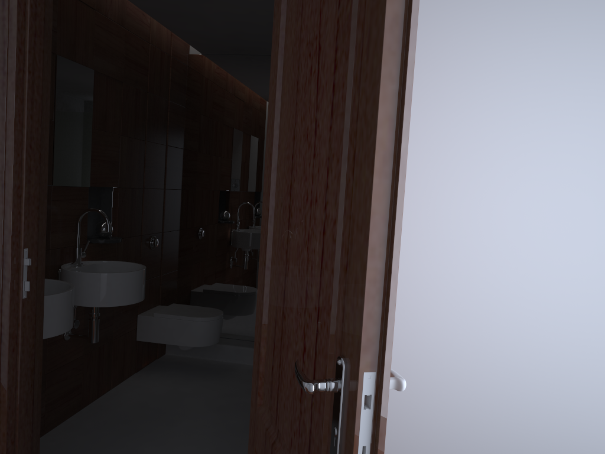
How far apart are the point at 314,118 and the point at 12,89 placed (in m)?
0.93

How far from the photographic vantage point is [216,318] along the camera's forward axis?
11.7 feet

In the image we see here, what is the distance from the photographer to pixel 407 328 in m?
1.26

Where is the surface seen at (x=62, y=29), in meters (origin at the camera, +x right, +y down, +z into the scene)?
(-1.18, -0.97, 2.57)

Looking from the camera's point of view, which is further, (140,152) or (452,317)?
(140,152)

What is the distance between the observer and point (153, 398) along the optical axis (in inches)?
126

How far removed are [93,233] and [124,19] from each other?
130cm

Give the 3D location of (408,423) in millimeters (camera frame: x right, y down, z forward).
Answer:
(257, 477, 1271)

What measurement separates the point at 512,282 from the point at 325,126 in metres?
0.67

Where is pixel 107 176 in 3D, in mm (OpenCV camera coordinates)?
(-1143, -297, 3076)

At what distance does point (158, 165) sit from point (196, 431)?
1.83 metres

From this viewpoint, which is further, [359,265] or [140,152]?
[140,152]

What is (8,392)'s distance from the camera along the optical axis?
4.64 ft

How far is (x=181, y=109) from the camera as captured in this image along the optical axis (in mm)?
3985

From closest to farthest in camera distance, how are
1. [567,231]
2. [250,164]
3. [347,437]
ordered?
1. [347,437]
2. [567,231]
3. [250,164]

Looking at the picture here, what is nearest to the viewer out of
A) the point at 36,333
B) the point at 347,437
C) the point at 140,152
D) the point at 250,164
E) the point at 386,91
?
the point at 386,91

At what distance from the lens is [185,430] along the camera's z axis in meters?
2.83

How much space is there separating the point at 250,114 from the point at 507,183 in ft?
9.87

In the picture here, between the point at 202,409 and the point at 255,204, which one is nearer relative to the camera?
the point at 202,409

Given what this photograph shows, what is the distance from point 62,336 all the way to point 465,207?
2.34 meters

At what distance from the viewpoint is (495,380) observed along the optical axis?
1228mm

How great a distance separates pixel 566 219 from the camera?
1181mm

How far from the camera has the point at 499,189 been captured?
3.95ft
